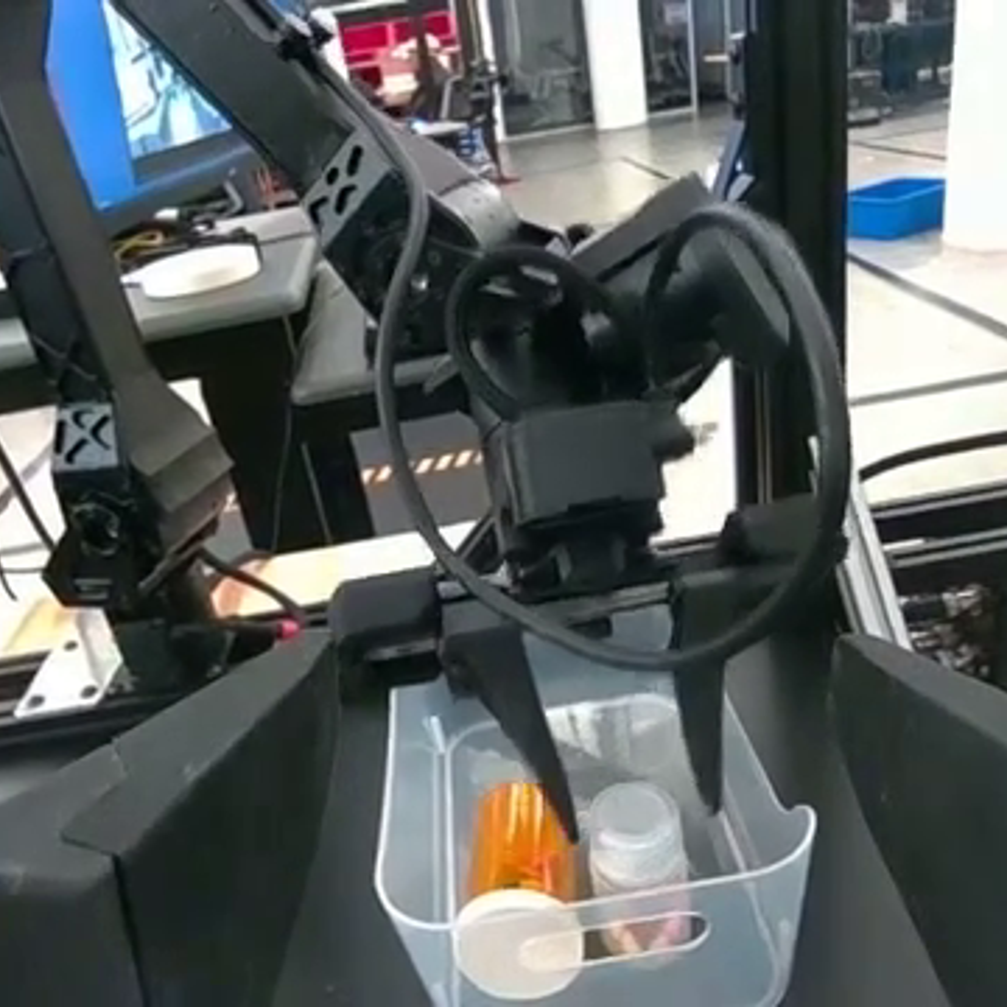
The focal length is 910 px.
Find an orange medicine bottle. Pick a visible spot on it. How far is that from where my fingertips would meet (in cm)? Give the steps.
Where the fingertips would meet: at (592, 670), depth ≈ 11.0 cm
Orange medicine bottle: at (516, 843), depth ≈ 33.3 cm
Forward = object depth − fingertip depth = 33.3 − 11.0 = 22.3 cm
Right of the fingertips ≈ -0.7 cm
Down from the fingertips ≈ 10.3 cm
Distance = √(forward² + right² + down²) = √(22.3² + (-0.7)² + 10.3²) = 24.6 cm
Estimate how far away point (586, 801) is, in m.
0.407
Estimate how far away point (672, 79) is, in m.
4.753
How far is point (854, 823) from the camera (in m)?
0.369
